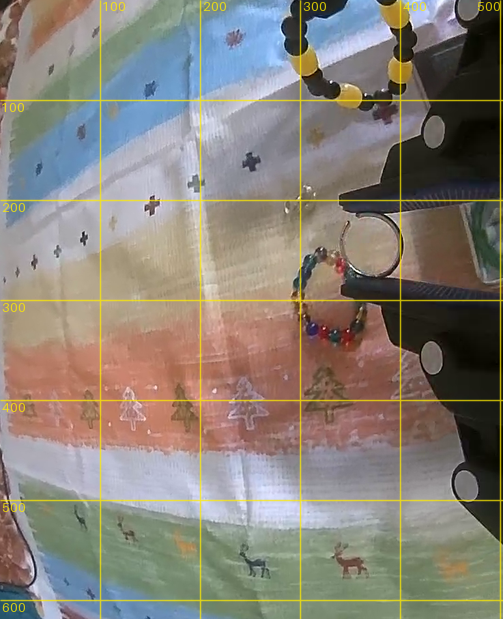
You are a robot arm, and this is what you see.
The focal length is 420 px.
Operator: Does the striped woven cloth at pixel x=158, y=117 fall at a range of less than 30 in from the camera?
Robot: yes
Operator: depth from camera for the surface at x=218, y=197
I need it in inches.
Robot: 13.5
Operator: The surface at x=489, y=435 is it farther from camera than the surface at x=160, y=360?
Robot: no
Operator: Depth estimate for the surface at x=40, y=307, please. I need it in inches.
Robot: 19.3
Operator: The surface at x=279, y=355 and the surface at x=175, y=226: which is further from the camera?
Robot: surface at x=175, y=226
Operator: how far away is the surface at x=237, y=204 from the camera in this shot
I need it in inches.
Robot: 13.2
